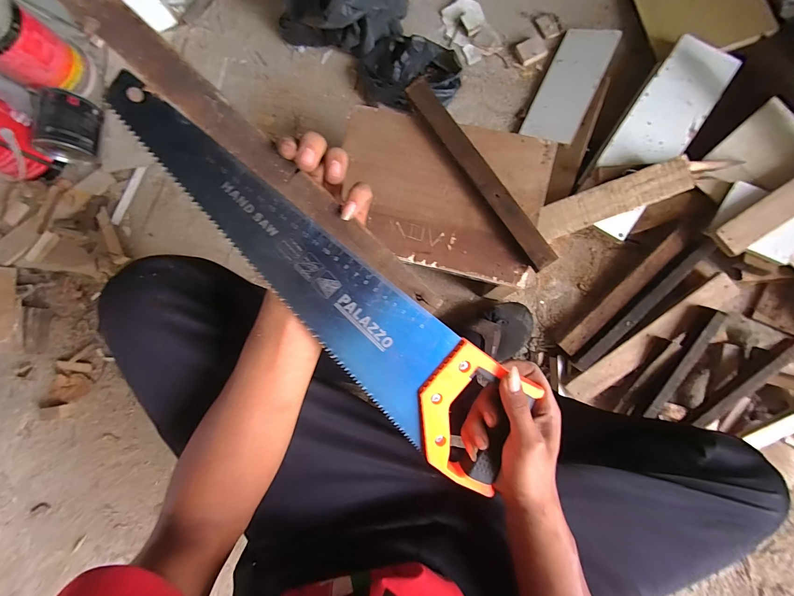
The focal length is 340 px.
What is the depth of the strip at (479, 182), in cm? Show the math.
Edge pixels: (411, 83), (548, 265)
Actual size ~ 32.6 cm
Size in the image = sqrt((548 - 411)**2 + (265 - 83)**2) = 228 px
Depth = focal length * actual size / size in the image = 340 * 32.6 / 228 = 48.6 cm
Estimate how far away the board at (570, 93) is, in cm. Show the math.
Edge pixels: (597, 29), (543, 140)
Actual size ~ 25.2 cm
Size in the image = sqrt((597 - 543)**2 + (140 - 29)**2) = 123 px
Depth = focal length * actual size / size in the image = 340 * 25.2 / 123 = 69.7 cm
